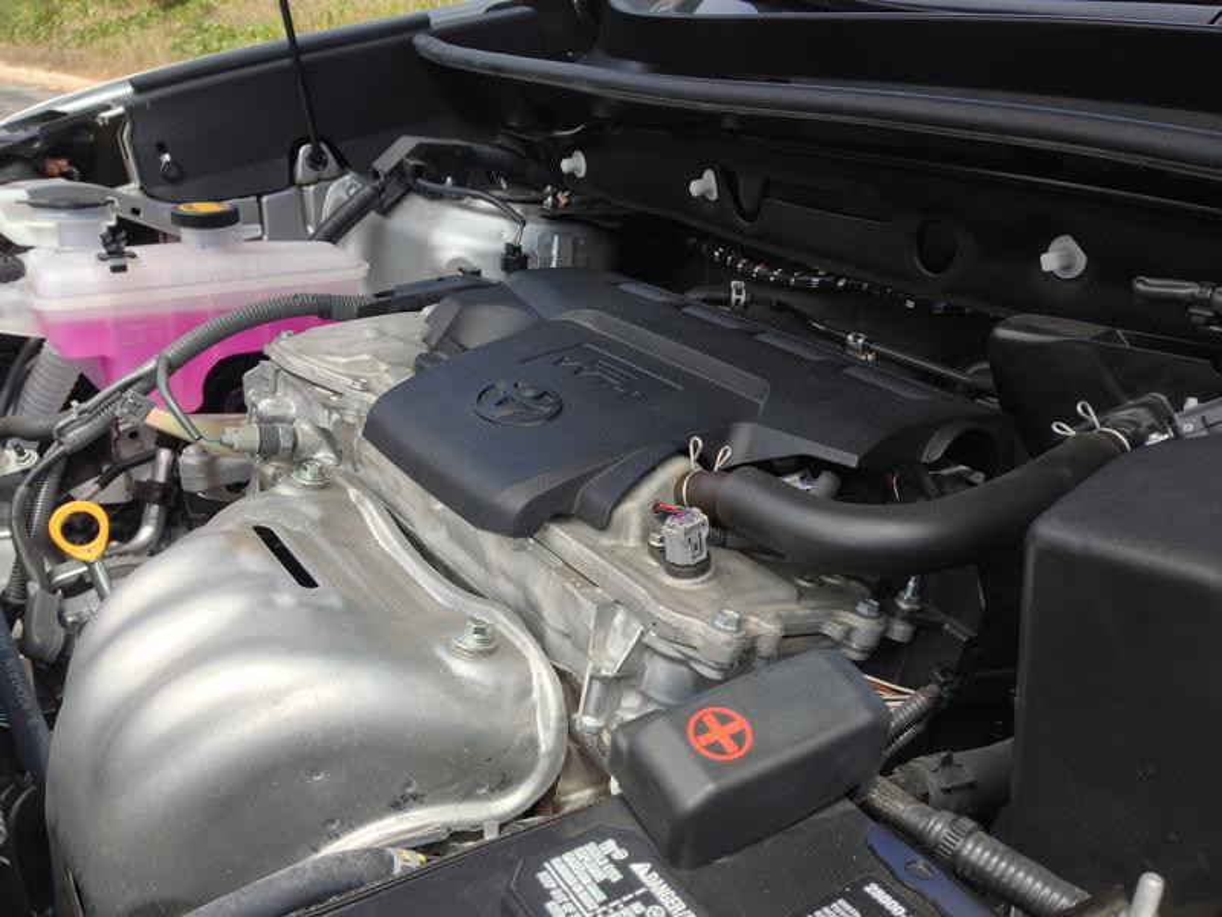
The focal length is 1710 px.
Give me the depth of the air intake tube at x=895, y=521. 102.0 centimeters.
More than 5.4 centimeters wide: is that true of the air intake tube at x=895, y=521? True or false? False.
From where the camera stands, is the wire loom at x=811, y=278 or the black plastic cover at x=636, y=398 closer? The black plastic cover.
